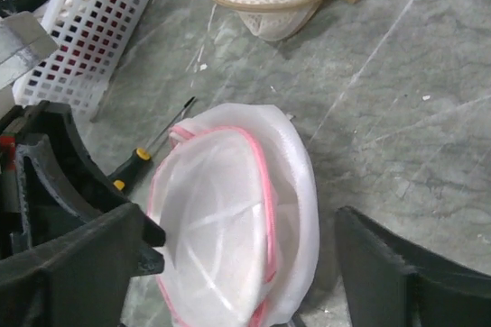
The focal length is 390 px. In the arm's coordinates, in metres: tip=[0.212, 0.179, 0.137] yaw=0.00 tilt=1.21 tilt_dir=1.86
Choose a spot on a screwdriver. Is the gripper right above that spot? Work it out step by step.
Screwdriver: at (125, 177)
Spot straight below the gripper: (366, 233)
Gap right in the image ≈ -0.231 m
Gap up in the image ≈ 0.061 m
Image right, in the arm's axes = (cos(yaw), sin(yaw)) = (cos(0.00), sin(0.00)) = (1.000, 0.000)
Image up, in the arm's axes = (-sin(yaw), cos(yaw)) = (0.000, 1.000)
Move = gap right × image right + gap up × image up = -0.231 × (1.000, 0.000) + 0.061 × (0.000, 1.000) = (-0.231, 0.061) m
Goal = tip + move = (0.212, 0.179) + (-0.231, 0.061) = (-0.019, 0.240) m
Length of the move = √((-0.231)² + 0.061²) = 0.239 m
Lined up (within 0.02 m)? 0.239 ≥ 0.02, so no
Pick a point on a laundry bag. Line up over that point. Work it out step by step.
Laundry bag: at (231, 203)
Spot straight below the gripper: (366, 233)
Gap right in the image ≈ -0.057 m
Gap up in the image ≈ 0.016 m
Image right, in the arm's axes = (cos(yaw), sin(yaw)) = (cos(0.00), sin(0.00)) = (1.000, 0.000)
Image up, in the arm's axes = (-sin(yaw), cos(yaw)) = (0.000, 1.000)
Move = gap right × image right + gap up × image up = -0.057 × (1.000, 0.000) + 0.016 × (0.000, 1.000) = (-0.057, 0.016) m
Goal = tip + move = (0.212, 0.179) + (-0.057, 0.016) = (0.155, 0.195) m
Length of the move = √((-0.057)² + 0.016²) = 0.059 m
Lined up before the move (within 0.02 m)? 0.059 ≥ 0.02, so no
